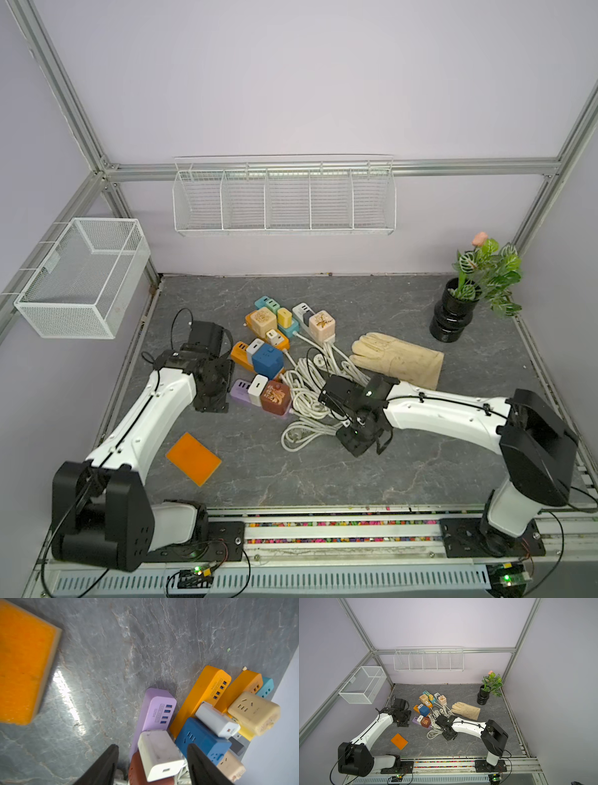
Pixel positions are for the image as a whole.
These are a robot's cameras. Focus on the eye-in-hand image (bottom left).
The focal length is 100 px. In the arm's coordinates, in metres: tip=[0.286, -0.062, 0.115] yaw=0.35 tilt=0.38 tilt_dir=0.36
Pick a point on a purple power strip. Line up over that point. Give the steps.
Purple power strip: pixel (155, 711)
Where the gripper would land: (128, 695)
Error right in the image ≈ 0.036 m
Error up in the image ≈ -0.019 m
Image right, in the arm's axes = (cos(yaw), sin(yaw)) = (cos(0.35), sin(0.35)) = (0.939, 0.343)
Image up, in the arm's axes = (-sin(yaw), cos(yaw)) = (-0.343, 0.939)
Move = error right × image right + error up × image up = 0.036 × (0.939, 0.343) + (-0.019) × (-0.343, 0.939) = (0.040, -0.005) m
New position = tip + move = (0.286, -0.062) + (0.040, -0.005) = (0.326, -0.067) m
Length of the move = √(0.040² + (-0.005)²) = 0.040 m
Lined up before the move (within 0.02 m)? 0.040 ≥ 0.02, so no
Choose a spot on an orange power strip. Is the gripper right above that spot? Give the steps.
Orange power strip: pixel (202, 695)
Where the gripper would land: (128, 695)
Error right in the image ≈ 0.129 m
Error up in the image ≈ -0.008 m
Image right, in the arm's axes = (cos(yaw), sin(yaw)) = (cos(0.35), sin(0.35)) = (0.939, 0.343)
Image up, in the arm's axes = (-sin(yaw), cos(yaw)) = (-0.343, 0.939)
Move = error right × image right + error up × image up = 0.129 × (0.939, 0.343) + (-0.008) × (-0.343, 0.939) = (0.124, 0.037) m
New position = tip + move = (0.286, -0.062) + (0.124, 0.037) = (0.410, -0.025) m
Length of the move = √(0.124² + 0.037²) = 0.129 m
Lined up (within 0.02 m)? 0.129 ≥ 0.02, so no
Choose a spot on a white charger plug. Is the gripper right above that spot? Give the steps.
White charger plug: pixel (159, 756)
Where the gripper would land: (128, 695)
Error right in the image ≈ 0.022 m
Error up in the image ≈ -0.055 m
Image right, in the arm's axes = (cos(yaw), sin(yaw)) = (cos(0.35), sin(0.35)) = (0.939, 0.343)
Image up, in the arm's axes = (-sin(yaw), cos(yaw)) = (-0.343, 0.939)
Move = error right × image right + error up × image up = 0.022 × (0.939, 0.343) + (-0.055) × (-0.343, 0.939) = (0.040, -0.044) m
New position = tip + move = (0.286, -0.062) + (0.040, -0.044) = (0.326, -0.106) m
Length of the move = √(0.040² + (-0.044)²) = 0.059 m
Lined up (within 0.02 m)? 0.059 ≥ 0.02, so no
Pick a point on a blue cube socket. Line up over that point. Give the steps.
Blue cube socket: pixel (199, 740)
Where the gripper would land: (128, 695)
Error right in the image ≈ 0.094 m
Error up in the image ≈ -0.059 m
Image right, in the arm's axes = (cos(yaw), sin(yaw)) = (cos(0.35), sin(0.35)) = (0.939, 0.343)
Image up, in the arm's axes = (-sin(yaw), cos(yaw)) = (-0.343, 0.939)
Move = error right × image right + error up × image up = 0.094 × (0.939, 0.343) + (-0.059) × (-0.343, 0.939) = (0.109, -0.023) m
New position = tip + move = (0.286, -0.062) + (0.109, -0.023) = (0.395, -0.085) m
Length of the move = √(0.109² + (-0.023)²) = 0.111 m
Lined up before the move (within 0.02 m)? 0.111 ≥ 0.02, so no
